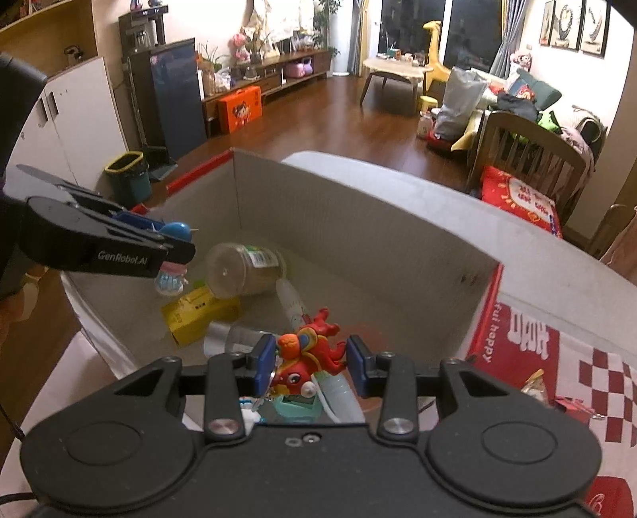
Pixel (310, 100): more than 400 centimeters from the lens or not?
No.
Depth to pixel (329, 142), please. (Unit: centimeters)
215.9 centimeters or so.
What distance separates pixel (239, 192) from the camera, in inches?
12.8 inches from the camera.
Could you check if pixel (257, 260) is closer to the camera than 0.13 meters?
No.
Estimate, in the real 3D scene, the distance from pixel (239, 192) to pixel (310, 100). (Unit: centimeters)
310.1 centimeters or so.
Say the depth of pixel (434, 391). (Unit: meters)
Its depth is about 0.088 meters.
